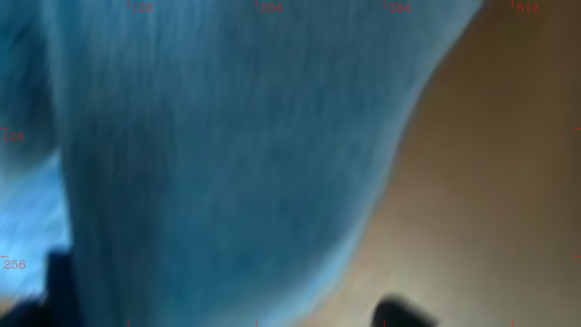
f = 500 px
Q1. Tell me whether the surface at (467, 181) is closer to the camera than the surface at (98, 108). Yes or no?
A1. no

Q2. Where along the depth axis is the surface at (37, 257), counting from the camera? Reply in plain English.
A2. Along the camera's viewing axis, the surface at (37, 257) is 12.3 centimeters out.

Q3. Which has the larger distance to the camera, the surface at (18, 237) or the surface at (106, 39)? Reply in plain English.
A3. Between the surface at (18, 237) and the surface at (106, 39), the one lying at greater depth is the surface at (18, 237).

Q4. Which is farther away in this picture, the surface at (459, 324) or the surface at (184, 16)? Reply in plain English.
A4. From the camera's viewpoint, the farther of the surface at (459, 324) and the surface at (184, 16) is the surface at (459, 324).

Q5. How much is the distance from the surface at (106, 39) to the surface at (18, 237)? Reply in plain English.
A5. A straight line from the surface at (106, 39) to the surface at (18, 237) would be 5.8 centimeters long.

